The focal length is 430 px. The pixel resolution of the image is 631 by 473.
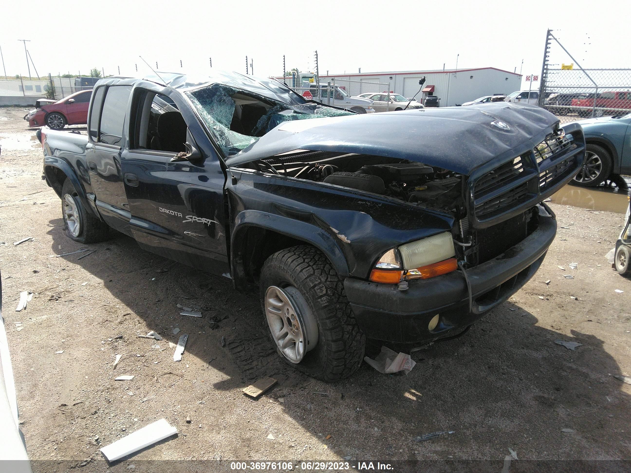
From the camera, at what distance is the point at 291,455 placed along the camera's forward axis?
222cm

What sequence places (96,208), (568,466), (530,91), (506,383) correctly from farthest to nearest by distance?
(530,91) → (96,208) → (506,383) → (568,466)

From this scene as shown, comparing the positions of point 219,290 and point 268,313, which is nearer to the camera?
point 268,313

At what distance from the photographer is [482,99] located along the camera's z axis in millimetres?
27047

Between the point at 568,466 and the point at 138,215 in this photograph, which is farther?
the point at 138,215

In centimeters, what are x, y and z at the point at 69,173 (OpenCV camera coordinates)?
(-280, -72, 496)

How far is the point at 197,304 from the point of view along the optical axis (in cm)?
388

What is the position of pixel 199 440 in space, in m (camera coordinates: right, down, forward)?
(-0.62, 1.10, 2.34)

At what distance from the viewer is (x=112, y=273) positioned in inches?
180

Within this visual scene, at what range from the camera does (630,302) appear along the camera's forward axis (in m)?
3.66

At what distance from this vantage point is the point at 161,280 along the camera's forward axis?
4.36 m

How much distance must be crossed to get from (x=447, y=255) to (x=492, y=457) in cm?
102

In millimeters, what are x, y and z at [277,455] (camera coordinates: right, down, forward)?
(-196, 1119, 2223)

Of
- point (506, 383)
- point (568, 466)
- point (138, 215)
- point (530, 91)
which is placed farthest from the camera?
point (530, 91)

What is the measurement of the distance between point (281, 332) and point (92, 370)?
1.35m

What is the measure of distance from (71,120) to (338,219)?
63.4 ft

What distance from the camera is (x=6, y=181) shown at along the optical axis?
8922 millimetres

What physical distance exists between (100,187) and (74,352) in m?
1.91

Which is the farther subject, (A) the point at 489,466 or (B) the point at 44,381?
(B) the point at 44,381

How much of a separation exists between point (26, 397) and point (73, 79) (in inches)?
1363

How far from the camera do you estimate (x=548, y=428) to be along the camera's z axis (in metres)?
2.33

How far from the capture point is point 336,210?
2.37m

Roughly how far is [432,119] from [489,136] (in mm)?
363
